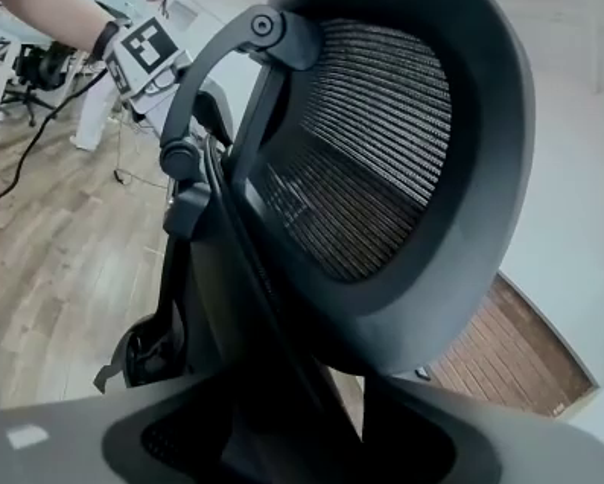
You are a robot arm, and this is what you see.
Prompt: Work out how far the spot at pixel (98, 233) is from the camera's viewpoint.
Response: Roughly 111.6 centimetres from the viewpoint.

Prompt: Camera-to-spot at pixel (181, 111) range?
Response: Around 21.6 centimetres.

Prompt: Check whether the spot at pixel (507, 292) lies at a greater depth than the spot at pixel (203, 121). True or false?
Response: True.

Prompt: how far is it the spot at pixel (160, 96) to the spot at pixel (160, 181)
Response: ~228.9 centimetres

